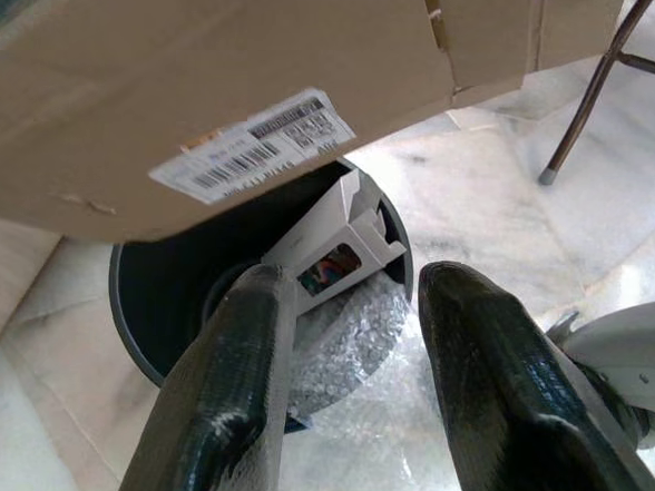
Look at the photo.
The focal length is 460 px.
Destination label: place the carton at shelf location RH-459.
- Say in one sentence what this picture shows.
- Two dark gripper fingers are above a black bin holding a white carton and bubble wrap, with a brown cardboard box across the top of the view.
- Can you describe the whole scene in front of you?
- My two dark, shiny gripper fingers reach over a round black bin that has an open white carton and some clear bubble wrap in it. A large brown cardboard box with a white barcode label fills the top of the view. The floor is pale and marbled, and a thin brown metal leg stands at the upper right.
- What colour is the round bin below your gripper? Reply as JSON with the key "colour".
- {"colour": "black"}
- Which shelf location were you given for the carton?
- Shelf location RH-459
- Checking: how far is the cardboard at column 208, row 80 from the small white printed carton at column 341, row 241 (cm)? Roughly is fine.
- 29 cm
